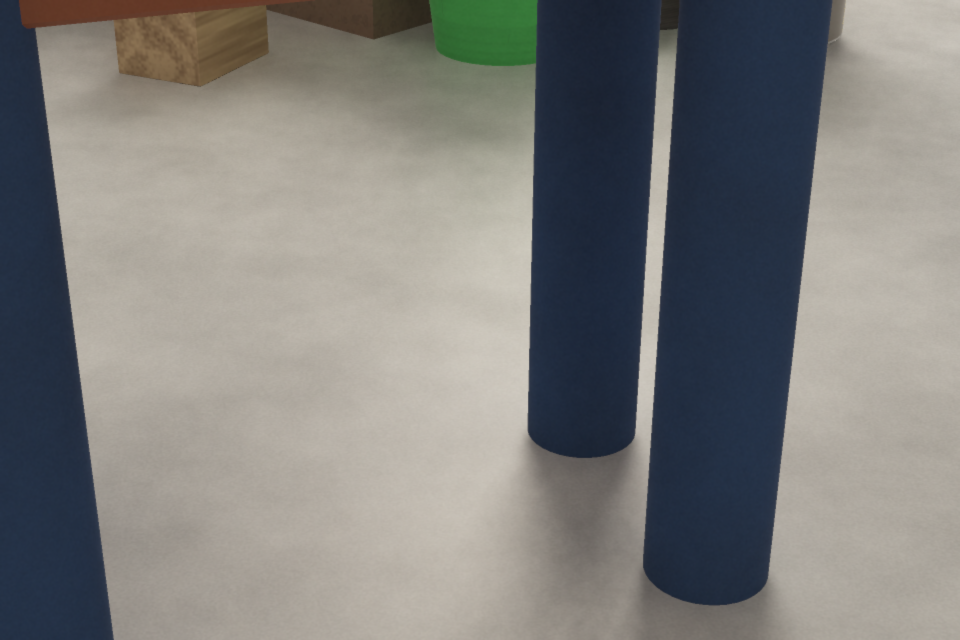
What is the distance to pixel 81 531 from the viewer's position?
0.266 meters

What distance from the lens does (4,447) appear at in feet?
0.818

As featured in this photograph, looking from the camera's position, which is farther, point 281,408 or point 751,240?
point 281,408

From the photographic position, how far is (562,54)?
339 millimetres

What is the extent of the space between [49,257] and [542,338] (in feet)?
0.510

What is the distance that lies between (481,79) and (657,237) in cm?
17.6

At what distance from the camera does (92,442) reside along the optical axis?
1.273 ft

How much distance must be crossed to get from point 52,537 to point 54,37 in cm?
49.1

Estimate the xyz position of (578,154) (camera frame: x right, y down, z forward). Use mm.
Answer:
(22, -38, 347)

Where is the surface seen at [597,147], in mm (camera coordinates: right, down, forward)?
(27, -39, 346)

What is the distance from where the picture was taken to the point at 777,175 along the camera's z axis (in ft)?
0.938

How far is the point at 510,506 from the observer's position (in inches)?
14.31

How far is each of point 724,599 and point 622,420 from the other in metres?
0.066

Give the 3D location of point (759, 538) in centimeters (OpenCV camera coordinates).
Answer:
(6.0, 4.7, 32.6)

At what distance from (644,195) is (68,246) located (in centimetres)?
22.1

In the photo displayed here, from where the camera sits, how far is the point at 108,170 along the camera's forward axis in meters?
0.556

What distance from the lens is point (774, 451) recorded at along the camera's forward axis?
318 millimetres

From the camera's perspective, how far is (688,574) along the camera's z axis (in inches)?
12.90

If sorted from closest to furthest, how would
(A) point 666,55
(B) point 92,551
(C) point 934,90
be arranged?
(B) point 92,551 < (C) point 934,90 < (A) point 666,55

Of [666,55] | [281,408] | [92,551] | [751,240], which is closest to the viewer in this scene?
[92,551]

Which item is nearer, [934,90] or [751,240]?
[751,240]
